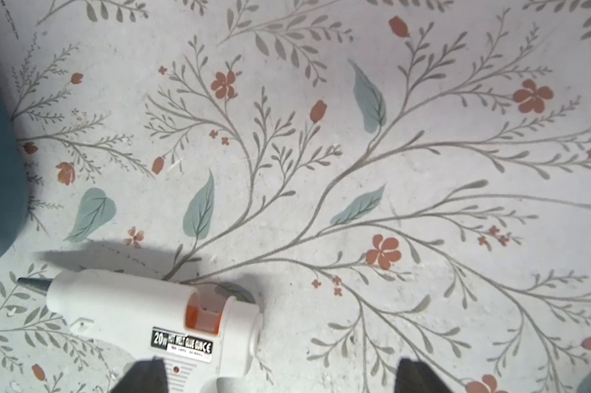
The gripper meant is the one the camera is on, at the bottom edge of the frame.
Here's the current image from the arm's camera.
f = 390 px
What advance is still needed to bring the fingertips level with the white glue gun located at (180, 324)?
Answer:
About 6.7 centimetres.
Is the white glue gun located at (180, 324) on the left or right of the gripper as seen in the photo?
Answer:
Left.
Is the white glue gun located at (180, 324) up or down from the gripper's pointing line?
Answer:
Down.
